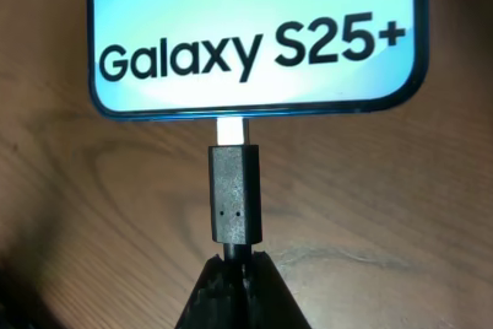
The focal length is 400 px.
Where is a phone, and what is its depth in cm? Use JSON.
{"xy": [258, 19], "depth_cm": 7.7}
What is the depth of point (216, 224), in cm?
9.0
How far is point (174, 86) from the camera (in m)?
0.08
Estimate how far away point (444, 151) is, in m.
0.24
